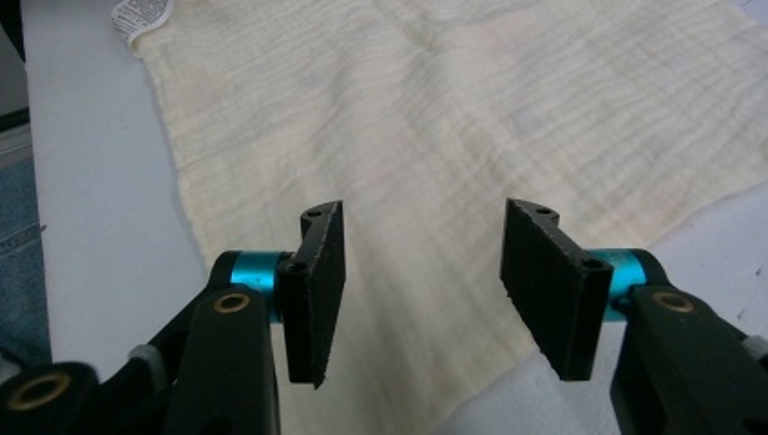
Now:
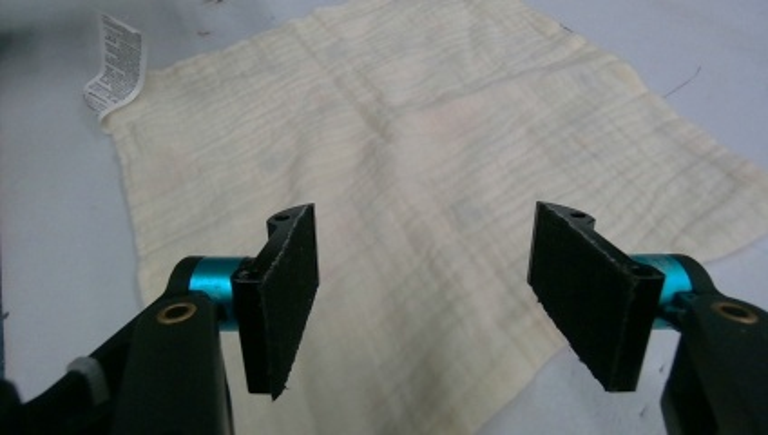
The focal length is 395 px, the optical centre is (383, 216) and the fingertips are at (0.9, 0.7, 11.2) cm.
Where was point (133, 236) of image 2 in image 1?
[169, 150]
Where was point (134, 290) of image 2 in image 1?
[174, 199]
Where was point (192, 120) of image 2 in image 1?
[226, 42]
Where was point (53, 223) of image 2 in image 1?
[87, 141]
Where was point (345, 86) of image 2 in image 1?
[385, 6]
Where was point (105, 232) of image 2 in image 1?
[141, 147]
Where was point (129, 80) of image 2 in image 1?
[158, 4]
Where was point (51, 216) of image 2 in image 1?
[84, 135]
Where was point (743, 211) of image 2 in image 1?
out of view
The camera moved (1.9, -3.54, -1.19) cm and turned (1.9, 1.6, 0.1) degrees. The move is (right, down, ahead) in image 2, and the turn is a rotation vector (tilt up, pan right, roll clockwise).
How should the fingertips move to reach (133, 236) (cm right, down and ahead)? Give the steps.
In image 1: (169, 150)
Lens distortion: small
Without the rotation = (169, 150) rotated by (-1.9, -1.6, -0.1) degrees = (156, 163)
Disparity in y = 163 − 236 = -73 px
Pixels from centre = 163 − 216 = -53 px
Depth = (focal length × move down − pixels from centre × move ahead) ÷ disparity = (395 × (-3.54) − (-53) × (-1.19)) ÷ (-73) = (-1398.3 − 63.07) ÷ (-73) = -1461.37 ÷ (-73) = 20.0 cm
Right of the camera = (x − centre x) × depth ÷ focal length = (133 − 383) × 20.0 ÷ 395 = -12.7 cm
Down from the camera = (y − centre y) × depth ÷ focal length = (236 − 216) × 20.0 ÷ 395 = 1.0 cm
From the fingertips = (right, down, depth) − fingertips = (-12.7, 1.0, 20.0) − (0.9, 0.7, 11.2) = (-13.6, 0.3, 8.8) cm
Between the fingers? no
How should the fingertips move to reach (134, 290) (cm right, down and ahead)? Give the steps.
In image 1: (174, 199)
Lens distortion: small
Without the rotation = (174, 199) rotated by (-1.9, -1.6, -0.1) degrees = (160, 212)
Disparity in y = 212 − 290 = -78 px
Pixels from centre = 212 − 216 = -4 px
Depth = (focal length × move down − pixels from centre × move ahead) ÷ disparity = (395 × (-3.54) − (-4) × (-1.19)) ÷ (-78) = (-1398.3 − 4.76) ÷ (-78) = -1403.06 ÷ (-78) = 18.0 cm
Right of the camera = (x − centre x) × depth ÷ focal length = (134 − 383) × 18.0 ÷ 395 = -11.3 cm
Down from the camera = (y − centre y) × depth ÷ focal length = (290 − 216) × 18.0 ÷ 395 = 3.4 cm
From the fingertips = (right, down, depth) − fingertips = (-11.3, 3.4, 18.0) − (0.9, 0.7, 11.2) = (-12.2, 2.7, 6.8) cm
Between the fingers? no
